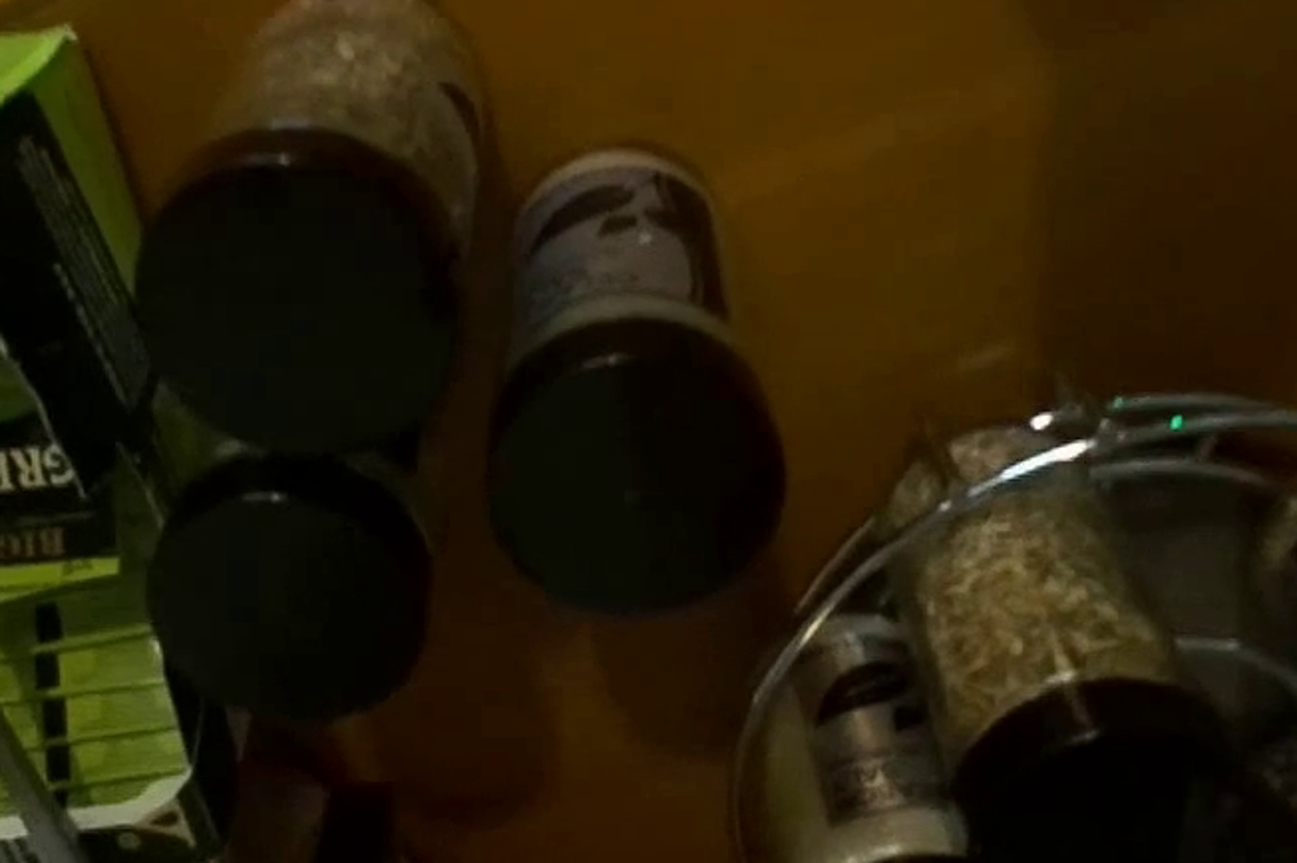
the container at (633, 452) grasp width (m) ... 0.036
